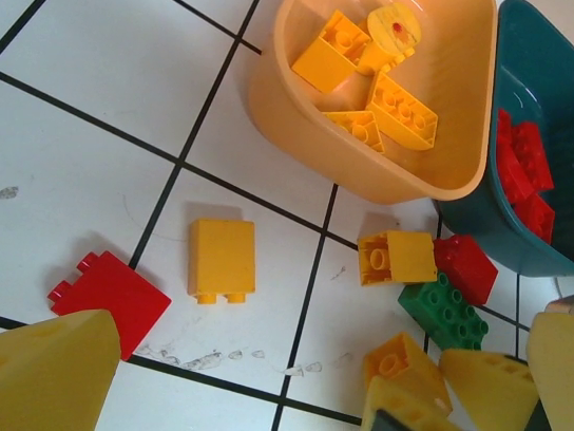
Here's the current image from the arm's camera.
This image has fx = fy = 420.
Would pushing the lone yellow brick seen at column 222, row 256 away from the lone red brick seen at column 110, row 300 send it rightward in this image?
yes
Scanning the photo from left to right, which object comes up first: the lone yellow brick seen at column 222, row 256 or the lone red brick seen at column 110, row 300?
the lone red brick
